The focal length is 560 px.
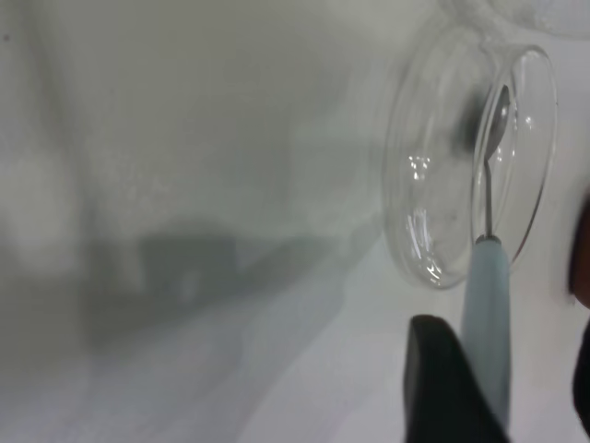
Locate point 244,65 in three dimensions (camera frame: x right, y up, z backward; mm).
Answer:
(-12, 33, -115)

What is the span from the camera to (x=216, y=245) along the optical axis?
4.68 inches

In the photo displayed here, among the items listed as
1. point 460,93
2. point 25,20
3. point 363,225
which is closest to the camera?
point 25,20

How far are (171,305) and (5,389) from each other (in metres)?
0.033

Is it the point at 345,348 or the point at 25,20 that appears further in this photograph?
the point at 345,348

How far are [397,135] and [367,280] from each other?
0.148ft

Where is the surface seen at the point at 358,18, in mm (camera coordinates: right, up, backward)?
(14, 53, -143)

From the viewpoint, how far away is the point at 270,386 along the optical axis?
0.144 metres

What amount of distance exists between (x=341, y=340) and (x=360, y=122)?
0.064 m

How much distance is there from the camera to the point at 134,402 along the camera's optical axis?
0.110m

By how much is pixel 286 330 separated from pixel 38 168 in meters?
0.077

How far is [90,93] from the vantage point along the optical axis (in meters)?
0.090

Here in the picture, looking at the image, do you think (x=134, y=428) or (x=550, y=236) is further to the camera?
(x=550, y=236)

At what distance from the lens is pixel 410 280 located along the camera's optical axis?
0.198m

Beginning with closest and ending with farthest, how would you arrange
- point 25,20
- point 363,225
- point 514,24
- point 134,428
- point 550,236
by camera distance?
point 25,20 → point 134,428 → point 363,225 → point 514,24 → point 550,236

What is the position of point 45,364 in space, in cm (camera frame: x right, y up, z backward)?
(-4.2, -2.2, -9.4)

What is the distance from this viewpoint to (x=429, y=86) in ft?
0.594

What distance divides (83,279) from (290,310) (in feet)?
0.200

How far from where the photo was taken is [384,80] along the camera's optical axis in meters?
0.159

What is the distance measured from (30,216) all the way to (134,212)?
0.060 ft

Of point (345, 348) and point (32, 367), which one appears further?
point (345, 348)

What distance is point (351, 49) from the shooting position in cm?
14.4

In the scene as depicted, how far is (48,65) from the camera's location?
0.277 feet
